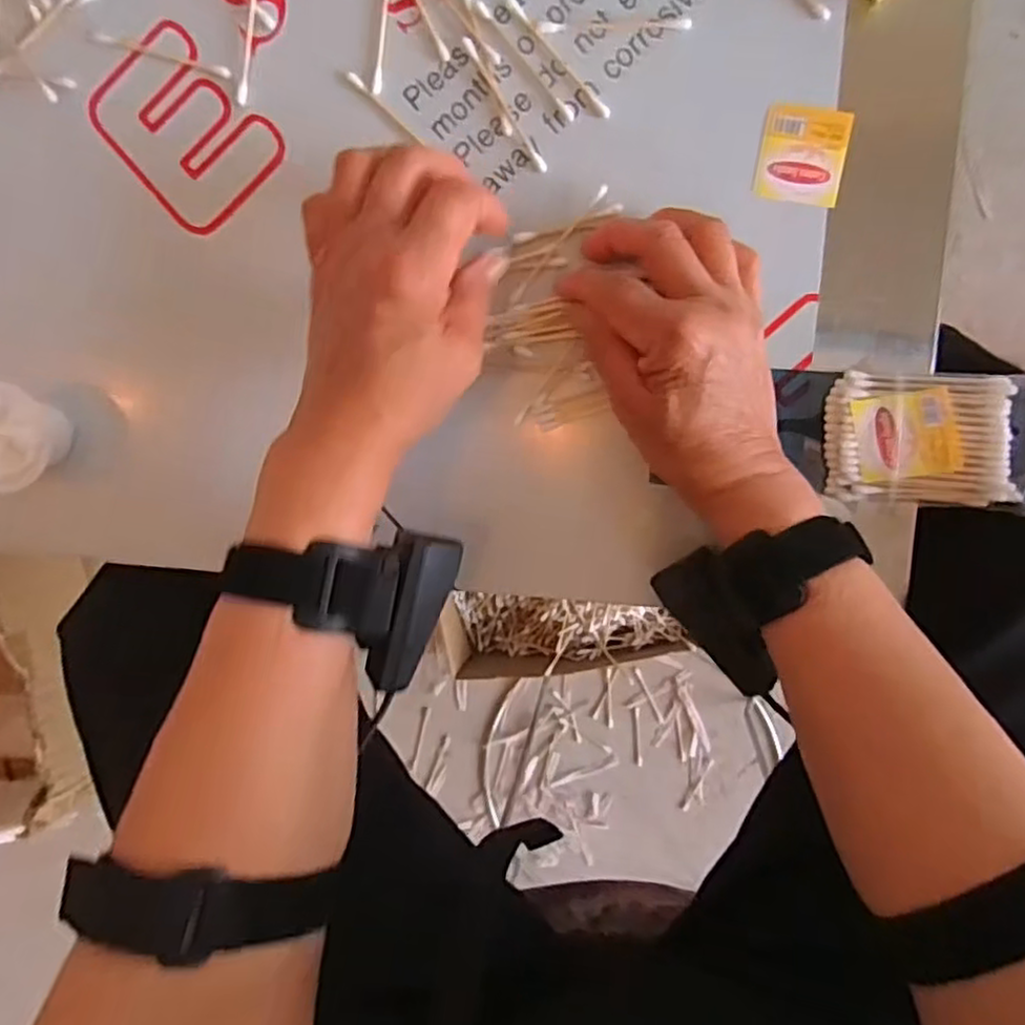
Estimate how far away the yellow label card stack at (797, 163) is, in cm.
34.1
